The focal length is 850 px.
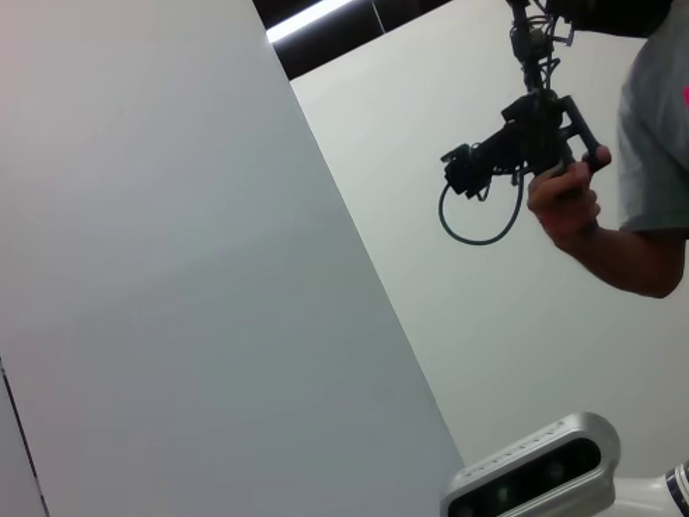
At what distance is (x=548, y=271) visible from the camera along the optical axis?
2.696 meters

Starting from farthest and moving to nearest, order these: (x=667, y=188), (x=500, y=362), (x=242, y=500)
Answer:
(x=500, y=362), (x=667, y=188), (x=242, y=500)

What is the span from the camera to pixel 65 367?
0.929 metres

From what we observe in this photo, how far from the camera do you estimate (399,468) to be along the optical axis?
85.6 centimetres

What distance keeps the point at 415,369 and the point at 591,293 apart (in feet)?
6.200

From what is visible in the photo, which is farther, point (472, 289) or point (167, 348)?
point (472, 289)

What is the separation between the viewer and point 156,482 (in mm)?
885

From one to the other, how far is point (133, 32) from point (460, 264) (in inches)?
74.91

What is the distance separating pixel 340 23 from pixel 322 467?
3509 millimetres

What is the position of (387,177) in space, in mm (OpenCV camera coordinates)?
(145, -277, 2938)

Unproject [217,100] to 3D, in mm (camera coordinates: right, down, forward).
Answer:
(-143, -179, 967)

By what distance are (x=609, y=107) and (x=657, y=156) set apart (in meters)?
1.636

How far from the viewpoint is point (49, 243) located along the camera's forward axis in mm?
963

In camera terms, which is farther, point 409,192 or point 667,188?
point 409,192

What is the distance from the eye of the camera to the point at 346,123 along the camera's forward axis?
3.046 metres

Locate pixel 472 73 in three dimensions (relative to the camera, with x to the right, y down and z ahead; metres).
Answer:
(0.434, -0.630, 2.980)

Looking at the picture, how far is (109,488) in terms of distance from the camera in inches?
35.02

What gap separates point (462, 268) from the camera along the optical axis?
2.769 metres

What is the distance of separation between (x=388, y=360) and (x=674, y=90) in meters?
0.611

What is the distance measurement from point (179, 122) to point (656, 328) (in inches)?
77.48

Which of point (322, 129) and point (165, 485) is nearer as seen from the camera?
point (165, 485)

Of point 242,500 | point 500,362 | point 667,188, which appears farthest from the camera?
point 500,362

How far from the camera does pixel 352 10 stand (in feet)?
13.373
